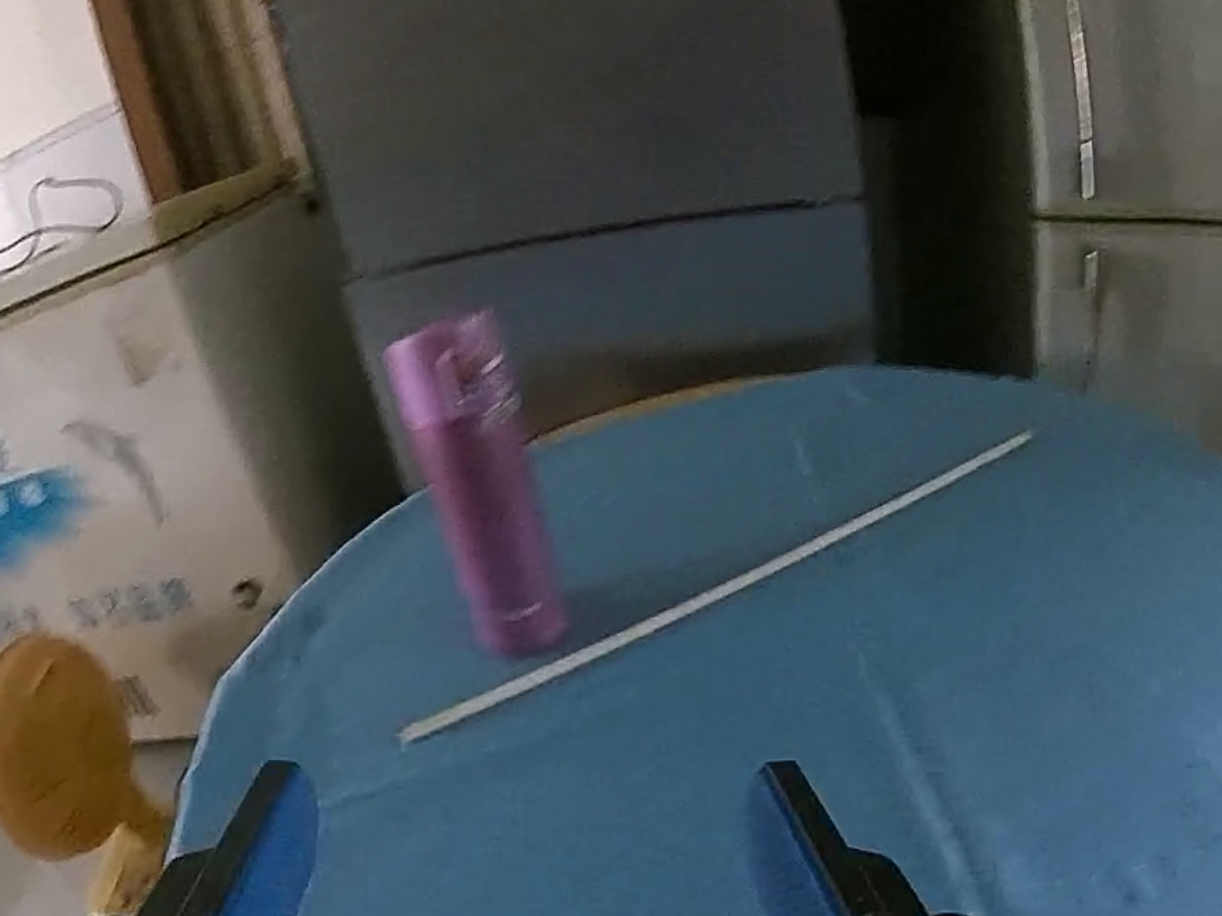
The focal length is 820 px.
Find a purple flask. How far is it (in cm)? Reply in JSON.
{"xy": [481, 489], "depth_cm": 46.7}
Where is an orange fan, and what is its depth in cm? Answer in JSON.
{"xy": [44, 758], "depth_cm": 96.3}
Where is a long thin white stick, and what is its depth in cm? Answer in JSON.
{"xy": [716, 592], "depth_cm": 53.4}
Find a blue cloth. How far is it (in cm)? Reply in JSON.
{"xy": [998, 852], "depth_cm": 33.0}
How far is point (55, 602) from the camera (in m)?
1.183
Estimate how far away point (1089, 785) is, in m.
0.342
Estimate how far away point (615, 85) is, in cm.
69.8
